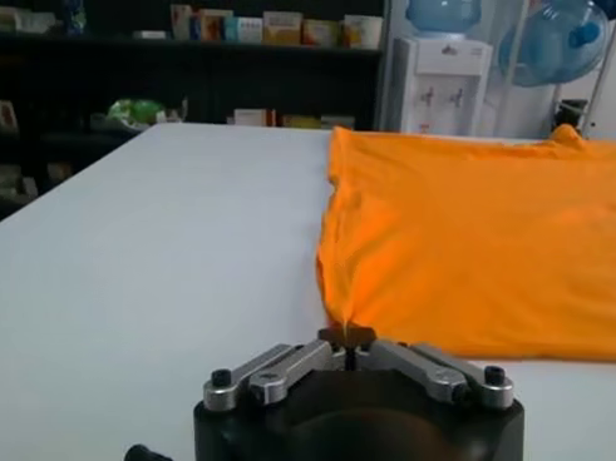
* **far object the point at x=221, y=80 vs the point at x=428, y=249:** The point at x=221, y=80
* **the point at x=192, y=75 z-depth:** 182 cm
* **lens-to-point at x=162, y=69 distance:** 181 cm
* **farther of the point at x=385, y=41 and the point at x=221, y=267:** The point at x=385, y=41
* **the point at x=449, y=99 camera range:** 149 cm
